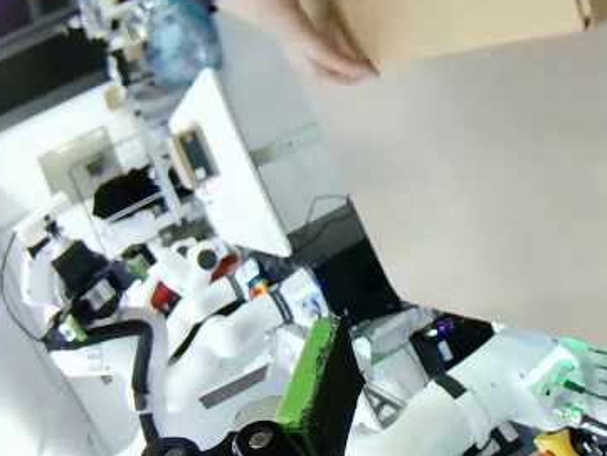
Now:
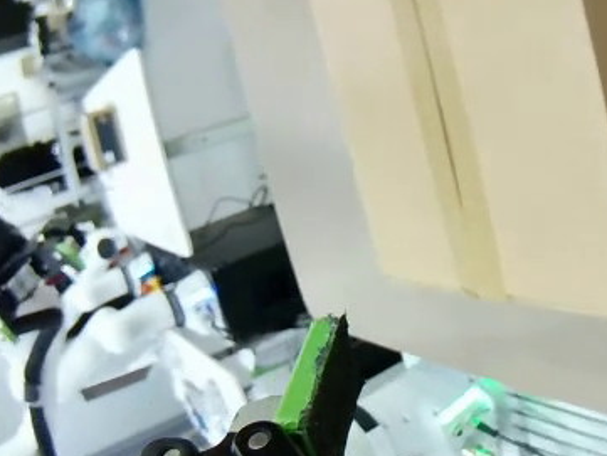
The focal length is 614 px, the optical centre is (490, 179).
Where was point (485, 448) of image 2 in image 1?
[574, 405]
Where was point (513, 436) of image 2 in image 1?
[601, 391]
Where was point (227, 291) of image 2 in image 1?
[330, 284]
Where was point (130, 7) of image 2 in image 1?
[203, 28]
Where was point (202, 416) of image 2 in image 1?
hidden
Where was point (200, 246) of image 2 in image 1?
[300, 245]
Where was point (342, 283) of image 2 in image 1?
[420, 260]
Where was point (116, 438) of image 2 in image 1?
hidden
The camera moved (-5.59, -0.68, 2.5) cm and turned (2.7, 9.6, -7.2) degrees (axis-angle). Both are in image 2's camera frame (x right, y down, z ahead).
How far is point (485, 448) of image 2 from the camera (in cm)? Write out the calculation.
Same point in image 1: (574, 405)
Lens distortion: too large to triangulate
Depth by eye ≈ 83.8 cm
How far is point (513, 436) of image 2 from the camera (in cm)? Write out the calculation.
Same point in image 1: (601, 391)
Lens distortion: too large to triangulate
Depth by eye ≈ 83.5 cm
